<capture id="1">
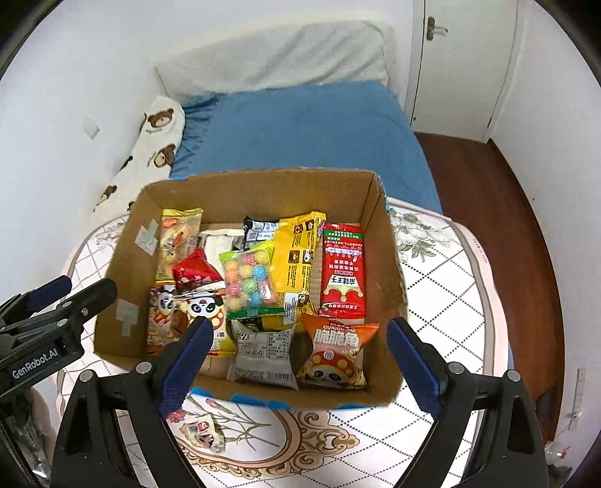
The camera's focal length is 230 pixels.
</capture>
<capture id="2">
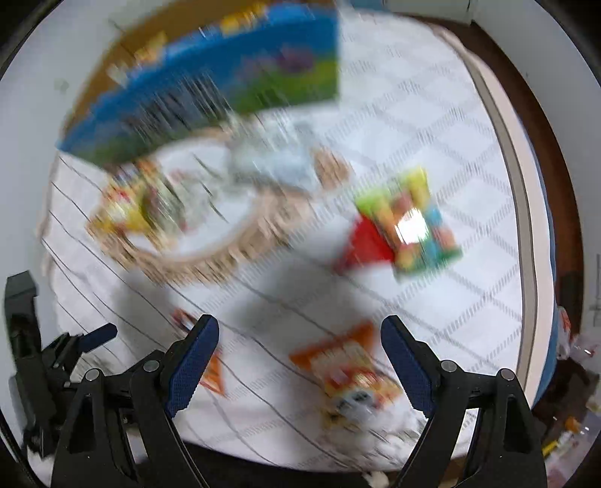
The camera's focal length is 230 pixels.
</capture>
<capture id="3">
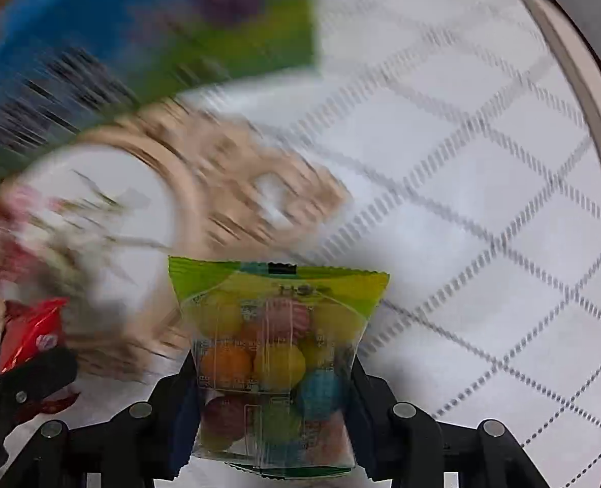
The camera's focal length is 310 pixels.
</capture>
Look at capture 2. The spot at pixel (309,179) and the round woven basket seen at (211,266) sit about 155 millimeters from each other.
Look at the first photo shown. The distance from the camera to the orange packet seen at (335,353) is 242 millimeters.
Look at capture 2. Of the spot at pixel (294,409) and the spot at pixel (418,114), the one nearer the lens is the spot at pixel (418,114).
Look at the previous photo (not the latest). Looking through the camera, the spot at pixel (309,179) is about 229 millimeters away.
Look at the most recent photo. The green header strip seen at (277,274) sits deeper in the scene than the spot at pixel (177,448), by 33 millimeters.
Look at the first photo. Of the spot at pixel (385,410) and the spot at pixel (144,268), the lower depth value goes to the spot at pixel (385,410).
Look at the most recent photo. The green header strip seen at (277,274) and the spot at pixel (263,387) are 35 millimeters apart.
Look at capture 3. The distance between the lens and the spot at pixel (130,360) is 175 millimeters.
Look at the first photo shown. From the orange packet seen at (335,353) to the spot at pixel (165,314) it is 253 millimeters.
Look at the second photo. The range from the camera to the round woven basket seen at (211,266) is 263 millimeters.
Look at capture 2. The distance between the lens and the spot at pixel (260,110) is 206 millimeters.
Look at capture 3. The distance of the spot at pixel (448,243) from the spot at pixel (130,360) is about 214 millimeters.
